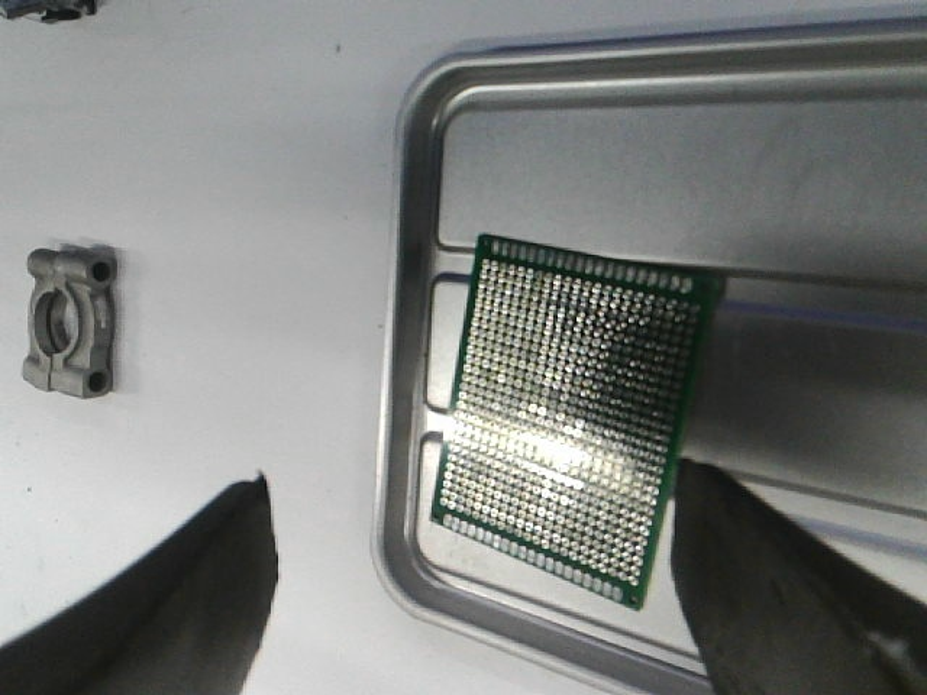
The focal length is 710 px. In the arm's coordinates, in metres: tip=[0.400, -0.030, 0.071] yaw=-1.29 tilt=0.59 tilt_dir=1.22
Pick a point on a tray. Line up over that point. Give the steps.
Tray: at (758, 158)
Spot straight below the gripper: (597, 456)
Gap right in the picture ≈ 0.036 m
Gap up in the picture ≈ 0.066 m
Picture right, in the arm's axes = (cos(yaw), sin(yaw)) = (cos(-1.29), sin(-1.29)) = (0.277, -0.961)
Picture up, in the arm's axes = (-sin(yaw), cos(yaw)) = (0.961, 0.277)
Move = gap right * picture right + gap up * picture up = 0.036 * (0.277, -0.961) + 0.066 * (0.961, 0.277) = (0.073, -0.016) m
Target = tip + move = (0.400, -0.030) + (0.073, -0.016) = (0.473, -0.046) m
Distance to move = sqrt(0.073^2 + (-0.016)^2) = 0.075 m
Lined up before moving (within 0.02 m)? 0.075 >= 0.02, so no
